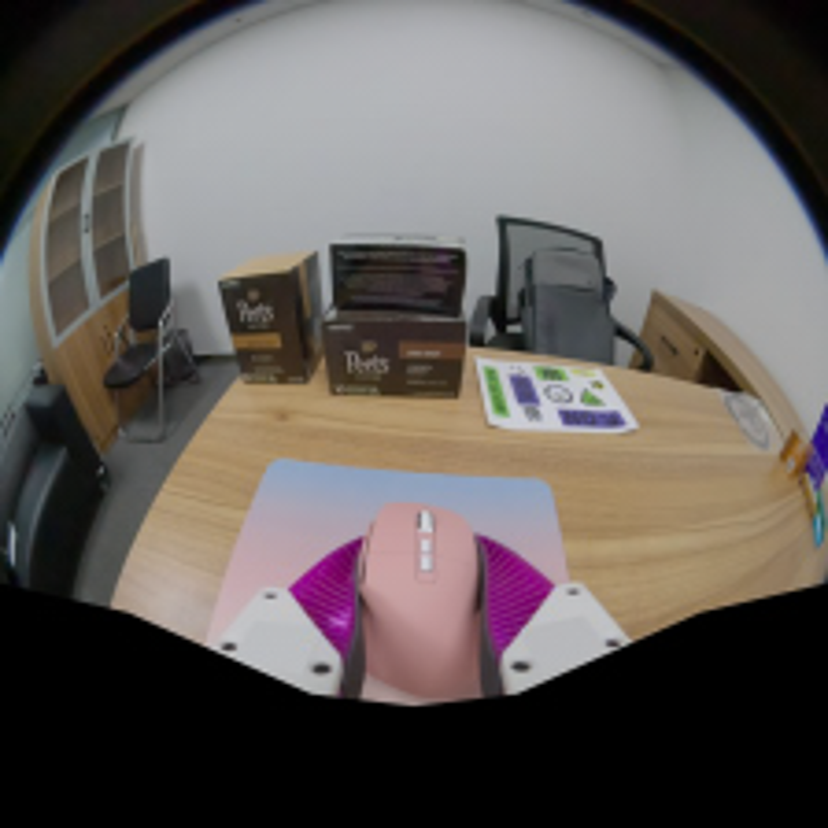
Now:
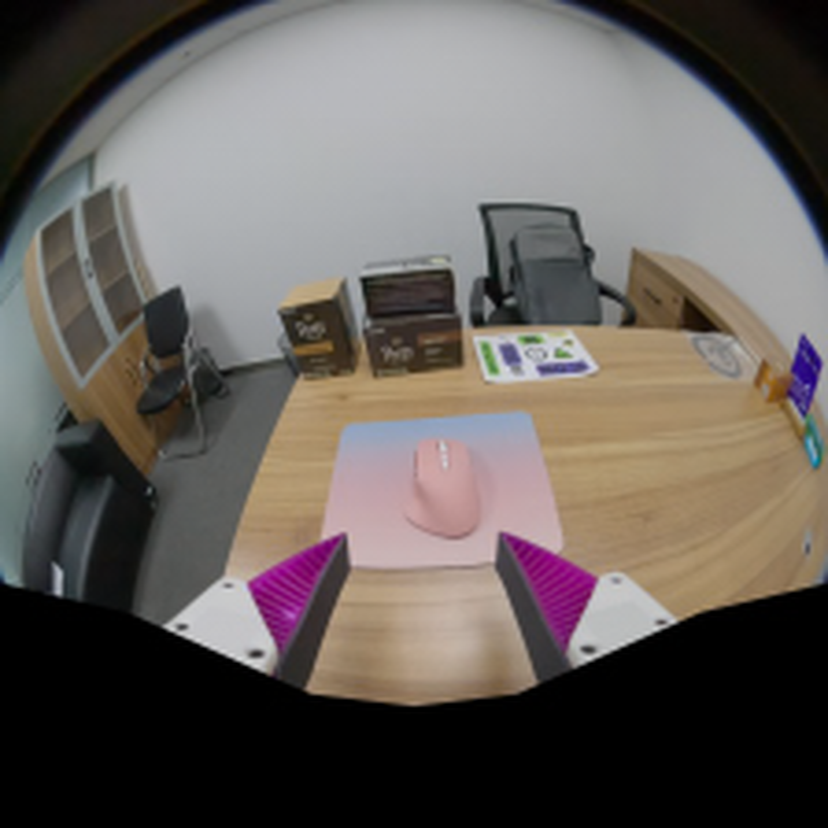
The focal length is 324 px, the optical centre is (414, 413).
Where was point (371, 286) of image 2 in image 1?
[345, 261]
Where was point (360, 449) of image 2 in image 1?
[285, 502]
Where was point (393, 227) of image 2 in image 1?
[399, 229]
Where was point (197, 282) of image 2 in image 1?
[187, 256]
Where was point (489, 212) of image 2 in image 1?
[508, 226]
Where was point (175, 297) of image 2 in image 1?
[162, 269]
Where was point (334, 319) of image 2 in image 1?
[287, 303]
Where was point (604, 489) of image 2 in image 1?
[639, 608]
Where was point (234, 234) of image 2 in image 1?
[232, 212]
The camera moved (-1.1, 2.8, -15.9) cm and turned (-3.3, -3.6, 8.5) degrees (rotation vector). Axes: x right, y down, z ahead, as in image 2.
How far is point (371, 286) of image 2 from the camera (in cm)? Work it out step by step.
In image 1: (345, 261)
Lens distortion: too large to triangulate
Depth ≈ 44.3 cm
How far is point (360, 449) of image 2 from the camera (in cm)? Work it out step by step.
In image 1: (285, 502)
Lens distortion: too large to triangulate
Depth ≈ 42.4 cm
